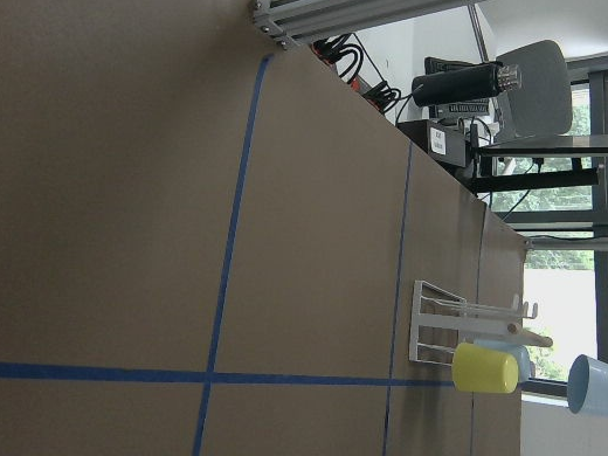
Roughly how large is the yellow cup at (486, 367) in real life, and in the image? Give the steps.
Actual size ≈ 9.7 cm
Endpoints: (453, 367), (517, 367)
Size in the image = 517 − 453 = 64 px
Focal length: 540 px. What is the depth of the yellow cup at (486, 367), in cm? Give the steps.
Distance from the camera = focal length × actual size / size in the image = 540 × 9.7 / 64 = 81.8 cm
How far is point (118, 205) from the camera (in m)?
0.449
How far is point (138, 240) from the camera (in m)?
0.464
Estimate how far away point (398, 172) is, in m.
0.899
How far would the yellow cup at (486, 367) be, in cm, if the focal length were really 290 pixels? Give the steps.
Distance from the camera = focal length × actual size / size in the image = 290 × 9.7 / 64 = 44.0 cm
